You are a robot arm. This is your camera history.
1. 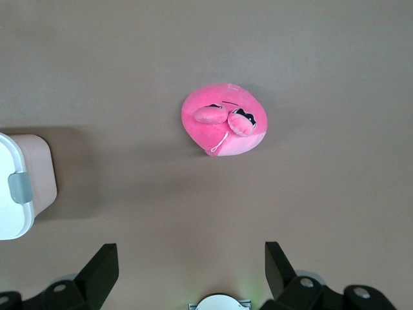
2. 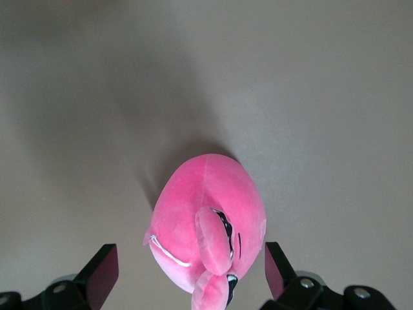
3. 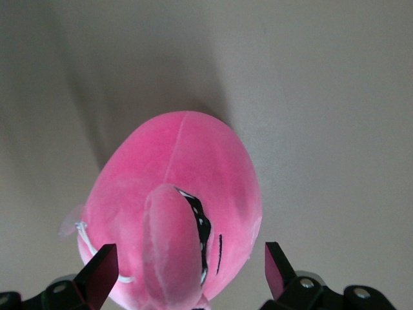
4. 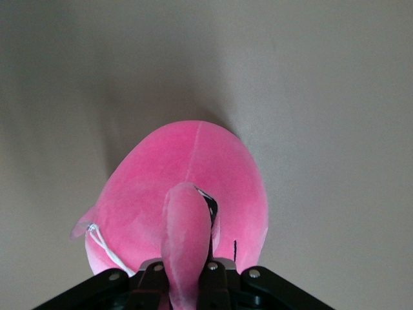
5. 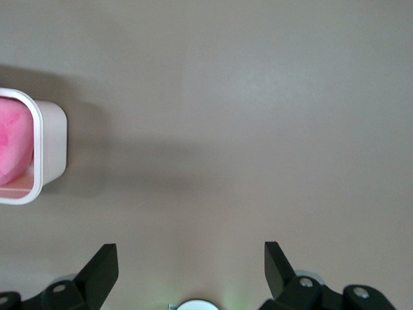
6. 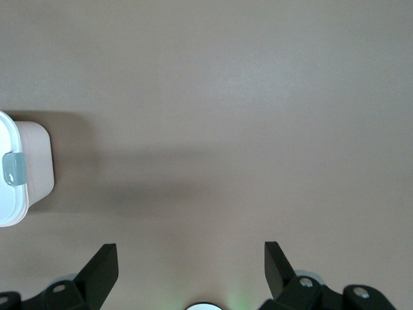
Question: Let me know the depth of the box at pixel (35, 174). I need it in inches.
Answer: 22.1 in

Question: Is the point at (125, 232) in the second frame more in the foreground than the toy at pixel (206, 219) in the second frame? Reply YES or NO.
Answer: NO

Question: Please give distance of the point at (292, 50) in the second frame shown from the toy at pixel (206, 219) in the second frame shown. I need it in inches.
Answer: 11.1 in

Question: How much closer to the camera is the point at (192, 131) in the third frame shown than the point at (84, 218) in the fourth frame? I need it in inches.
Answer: 4.0 in

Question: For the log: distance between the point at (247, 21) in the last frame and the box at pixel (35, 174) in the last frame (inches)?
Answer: 23.4 in

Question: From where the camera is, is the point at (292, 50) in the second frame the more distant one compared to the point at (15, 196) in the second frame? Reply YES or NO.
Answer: NO

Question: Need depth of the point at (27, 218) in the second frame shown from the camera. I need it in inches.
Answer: 16.8 in

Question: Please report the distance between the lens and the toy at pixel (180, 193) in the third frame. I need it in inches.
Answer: 6.2 in

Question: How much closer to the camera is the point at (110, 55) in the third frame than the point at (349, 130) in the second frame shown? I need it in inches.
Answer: 4.3 in

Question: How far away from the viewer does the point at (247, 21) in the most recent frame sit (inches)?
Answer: 22.0 in

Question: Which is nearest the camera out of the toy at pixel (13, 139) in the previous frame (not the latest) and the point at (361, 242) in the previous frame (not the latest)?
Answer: the toy at pixel (13, 139) in the previous frame (not the latest)

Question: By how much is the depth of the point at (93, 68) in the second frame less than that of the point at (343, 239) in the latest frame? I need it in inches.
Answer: 10.5 in

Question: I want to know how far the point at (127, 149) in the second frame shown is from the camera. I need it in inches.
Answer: 15.8 in

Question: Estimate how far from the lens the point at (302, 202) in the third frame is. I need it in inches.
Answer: 11.6 in

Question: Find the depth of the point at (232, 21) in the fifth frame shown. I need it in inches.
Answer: 22.2 in

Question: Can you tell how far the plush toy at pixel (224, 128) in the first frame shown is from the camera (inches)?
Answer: 18.9 in

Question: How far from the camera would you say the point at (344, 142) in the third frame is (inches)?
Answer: 11.0 in

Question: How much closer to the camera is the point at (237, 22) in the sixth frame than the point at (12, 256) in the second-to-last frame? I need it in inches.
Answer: 6.1 in

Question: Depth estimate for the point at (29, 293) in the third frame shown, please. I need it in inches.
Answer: 12.9 in

